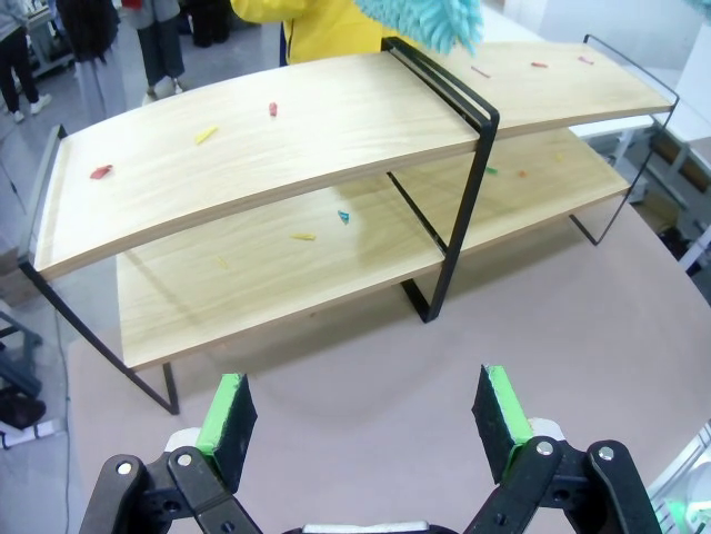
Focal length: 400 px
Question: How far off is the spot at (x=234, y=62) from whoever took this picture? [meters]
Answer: 2.723 m

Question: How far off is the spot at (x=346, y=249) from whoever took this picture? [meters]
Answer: 0.492 m

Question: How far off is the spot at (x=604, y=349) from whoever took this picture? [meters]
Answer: 0.581 m

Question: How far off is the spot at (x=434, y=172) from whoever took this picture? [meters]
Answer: 0.578 m

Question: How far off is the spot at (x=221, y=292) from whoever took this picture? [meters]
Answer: 0.456 m

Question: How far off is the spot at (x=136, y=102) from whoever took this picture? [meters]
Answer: 2.406 m

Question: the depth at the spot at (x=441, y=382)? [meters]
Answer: 0.558 m

